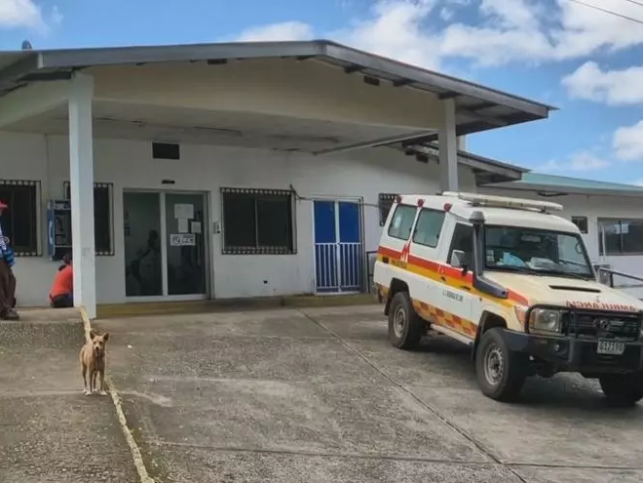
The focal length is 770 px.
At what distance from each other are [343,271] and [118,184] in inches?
207

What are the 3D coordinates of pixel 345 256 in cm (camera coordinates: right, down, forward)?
(52, 32, 1684)

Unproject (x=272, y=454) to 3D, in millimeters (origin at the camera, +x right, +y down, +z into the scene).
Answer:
(-384, 1657, 6010)

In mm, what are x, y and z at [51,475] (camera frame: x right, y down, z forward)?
(-1694, 1465, 4833)

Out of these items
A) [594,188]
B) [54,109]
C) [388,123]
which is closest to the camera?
[54,109]

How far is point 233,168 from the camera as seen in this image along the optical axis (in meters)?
15.4

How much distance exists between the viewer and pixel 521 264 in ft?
29.2

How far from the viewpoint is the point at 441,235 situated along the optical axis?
9.40 meters

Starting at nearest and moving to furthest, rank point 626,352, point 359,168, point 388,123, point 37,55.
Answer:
point 626,352
point 37,55
point 388,123
point 359,168

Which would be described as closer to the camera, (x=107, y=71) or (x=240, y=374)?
(x=240, y=374)

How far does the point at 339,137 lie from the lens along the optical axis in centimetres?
1501

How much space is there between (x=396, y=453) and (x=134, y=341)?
4.55m

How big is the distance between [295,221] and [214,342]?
6432 mm

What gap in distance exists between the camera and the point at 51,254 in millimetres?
13188

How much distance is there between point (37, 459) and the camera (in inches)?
201

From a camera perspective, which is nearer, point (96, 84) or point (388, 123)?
point (96, 84)

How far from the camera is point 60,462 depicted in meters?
5.08

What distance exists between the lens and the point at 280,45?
1114 centimetres

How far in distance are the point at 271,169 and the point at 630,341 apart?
949 cm

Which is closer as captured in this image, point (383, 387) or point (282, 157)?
point (383, 387)

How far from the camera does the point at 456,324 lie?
8.93 m

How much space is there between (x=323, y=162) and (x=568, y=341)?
9.77 metres

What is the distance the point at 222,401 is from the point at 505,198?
4.56 meters
